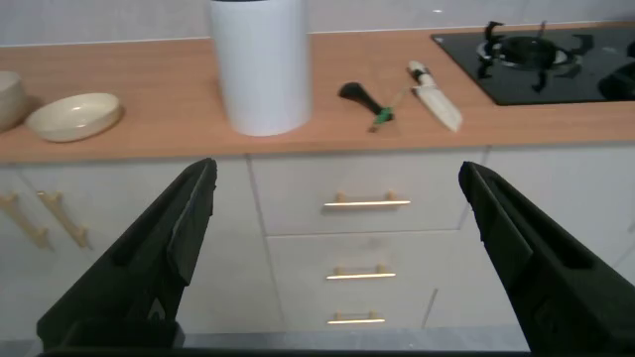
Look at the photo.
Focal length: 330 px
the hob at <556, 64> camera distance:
0.597 meters
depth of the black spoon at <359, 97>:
0.504 meters
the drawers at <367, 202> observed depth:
0.513 meters
